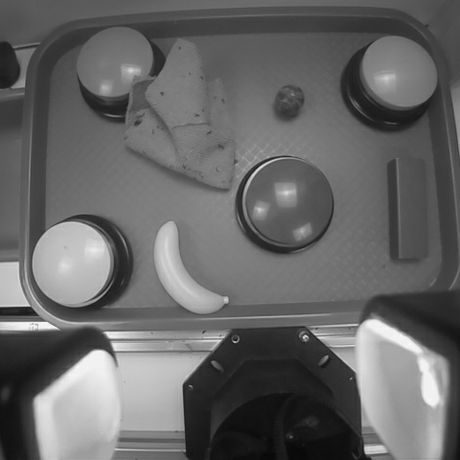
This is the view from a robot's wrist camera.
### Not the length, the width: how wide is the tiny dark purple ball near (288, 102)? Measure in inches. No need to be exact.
1

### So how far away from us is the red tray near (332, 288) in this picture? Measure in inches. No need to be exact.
11

